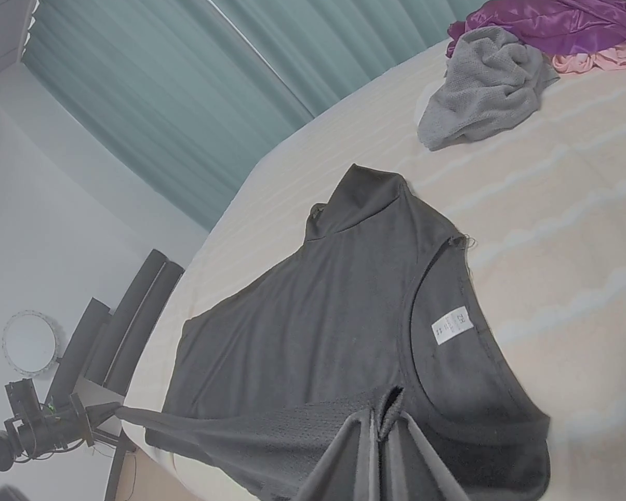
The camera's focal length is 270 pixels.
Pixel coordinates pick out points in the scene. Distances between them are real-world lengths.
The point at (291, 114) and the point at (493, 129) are 163.5 cm apart.
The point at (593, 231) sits 13.6 cm from the camera.
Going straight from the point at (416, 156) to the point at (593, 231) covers 28.5 cm.
